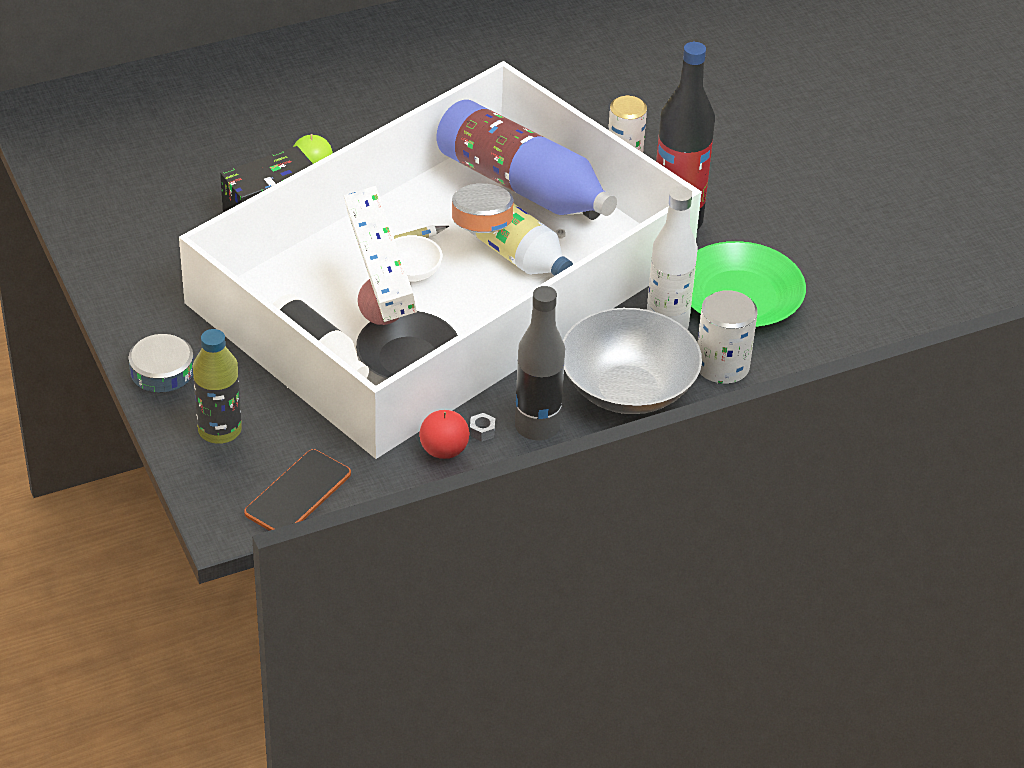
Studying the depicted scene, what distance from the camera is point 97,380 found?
4.08 metres

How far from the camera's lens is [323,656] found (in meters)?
2.67

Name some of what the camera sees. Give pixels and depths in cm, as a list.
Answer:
- can (482, 208): 326.5 cm
- plate (401, 342): 322.8 cm

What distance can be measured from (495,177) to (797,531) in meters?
0.76

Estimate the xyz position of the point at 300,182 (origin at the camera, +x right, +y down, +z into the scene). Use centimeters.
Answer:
(-29.4, -28.0, 330.5)

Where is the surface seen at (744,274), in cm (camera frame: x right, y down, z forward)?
(32.8, -15.4, 335.6)

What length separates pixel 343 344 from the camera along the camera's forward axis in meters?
3.15

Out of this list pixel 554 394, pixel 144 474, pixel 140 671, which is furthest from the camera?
pixel 144 474

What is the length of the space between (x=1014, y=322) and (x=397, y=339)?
86.0cm

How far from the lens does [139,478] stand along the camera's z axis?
13.945 feet

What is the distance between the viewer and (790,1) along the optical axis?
3.84 meters

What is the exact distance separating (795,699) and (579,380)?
0.51 meters

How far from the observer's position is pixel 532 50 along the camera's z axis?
372.6 centimetres

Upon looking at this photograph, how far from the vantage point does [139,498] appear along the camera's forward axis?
165.97 inches

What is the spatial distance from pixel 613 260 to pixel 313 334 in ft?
1.38

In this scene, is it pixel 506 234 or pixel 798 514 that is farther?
pixel 506 234

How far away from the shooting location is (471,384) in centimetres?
314.6

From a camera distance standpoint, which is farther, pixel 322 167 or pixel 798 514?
pixel 322 167
